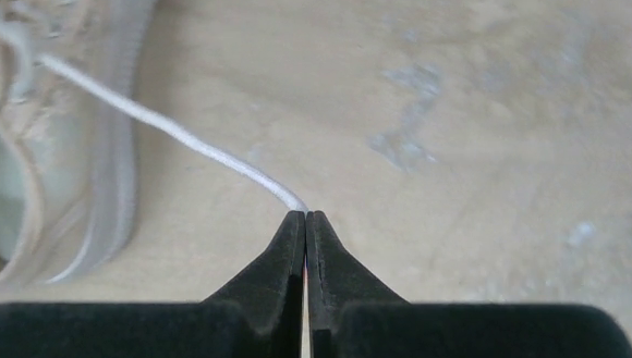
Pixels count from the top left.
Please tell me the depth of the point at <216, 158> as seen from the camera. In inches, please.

around 10.6 inches

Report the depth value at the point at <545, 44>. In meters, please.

around 0.244 meters

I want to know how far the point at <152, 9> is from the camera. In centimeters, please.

around 25.0 centimeters

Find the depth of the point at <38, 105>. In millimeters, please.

around 204 millimeters

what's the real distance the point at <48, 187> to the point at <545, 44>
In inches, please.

around 9.9 inches

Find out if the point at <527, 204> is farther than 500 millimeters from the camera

no

